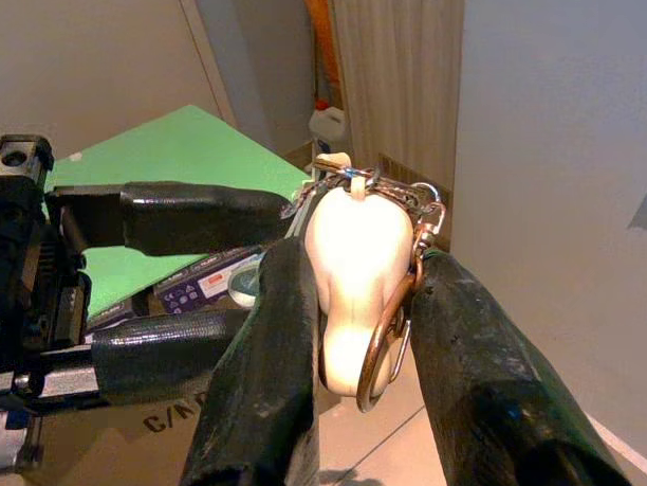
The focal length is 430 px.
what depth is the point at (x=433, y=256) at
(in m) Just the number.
0.094
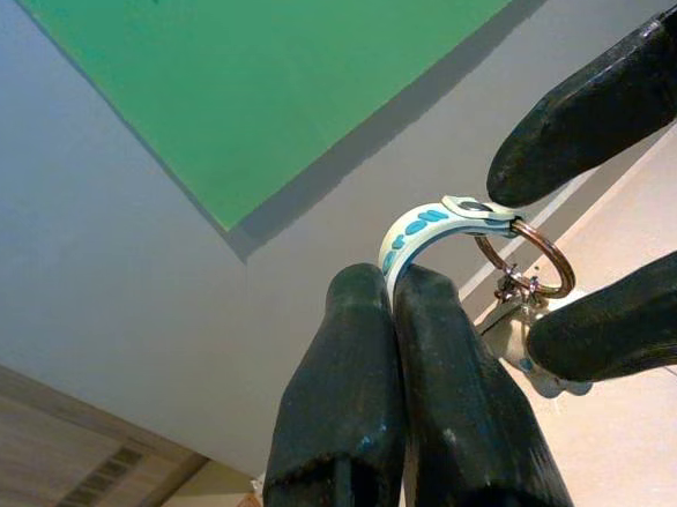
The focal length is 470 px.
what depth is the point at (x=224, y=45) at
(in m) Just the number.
0.458
